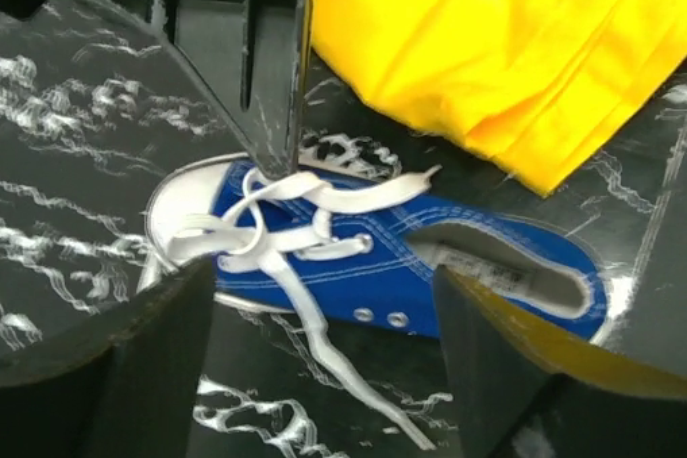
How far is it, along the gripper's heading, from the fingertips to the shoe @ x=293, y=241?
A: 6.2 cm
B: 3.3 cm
A
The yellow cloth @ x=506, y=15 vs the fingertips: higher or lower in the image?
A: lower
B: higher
B
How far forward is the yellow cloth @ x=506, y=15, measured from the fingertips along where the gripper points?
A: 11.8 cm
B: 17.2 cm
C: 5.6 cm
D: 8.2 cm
B
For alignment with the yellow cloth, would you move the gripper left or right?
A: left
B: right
B
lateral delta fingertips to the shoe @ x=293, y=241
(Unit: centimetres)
Left by 1.6 cm
